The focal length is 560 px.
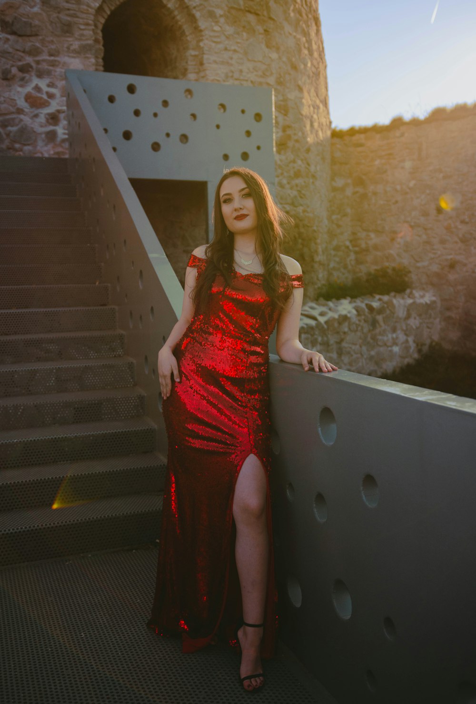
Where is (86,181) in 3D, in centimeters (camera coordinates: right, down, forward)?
(-135, -153, 502)

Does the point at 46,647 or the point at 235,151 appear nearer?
the point at 46,647

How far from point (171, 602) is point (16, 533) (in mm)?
891

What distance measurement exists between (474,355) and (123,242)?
9.92m

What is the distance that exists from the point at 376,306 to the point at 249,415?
8887 millimetres

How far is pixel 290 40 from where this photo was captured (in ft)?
32.8

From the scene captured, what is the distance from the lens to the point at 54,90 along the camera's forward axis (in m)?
7.89

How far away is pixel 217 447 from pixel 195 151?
219 inches

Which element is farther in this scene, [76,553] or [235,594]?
[76,553]

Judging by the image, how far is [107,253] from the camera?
4.34 metres

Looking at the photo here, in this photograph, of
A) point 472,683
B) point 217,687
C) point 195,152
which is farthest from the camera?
point 195,152

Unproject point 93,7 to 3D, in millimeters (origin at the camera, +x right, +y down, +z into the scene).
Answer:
(-2081, -4944, 8039)

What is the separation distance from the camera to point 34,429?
10.7 ft

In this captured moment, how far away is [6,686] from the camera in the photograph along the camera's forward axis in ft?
6.33

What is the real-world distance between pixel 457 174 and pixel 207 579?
1191 centimetres

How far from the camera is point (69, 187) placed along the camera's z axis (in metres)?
5.52

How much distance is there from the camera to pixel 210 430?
2096 millimetres

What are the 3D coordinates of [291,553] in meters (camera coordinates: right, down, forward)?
(0.20, 0.76, 2.10)

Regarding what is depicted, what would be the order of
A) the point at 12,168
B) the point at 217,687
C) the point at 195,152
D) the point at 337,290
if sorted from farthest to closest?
1. the point at 337,290
2. the point at 195,152
3. the point at 12,168
4. the point at 217,687

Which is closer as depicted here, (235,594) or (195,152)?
(235,594)

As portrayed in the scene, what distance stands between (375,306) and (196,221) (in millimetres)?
3807

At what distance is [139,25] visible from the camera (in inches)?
382

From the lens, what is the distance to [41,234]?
15.4ft
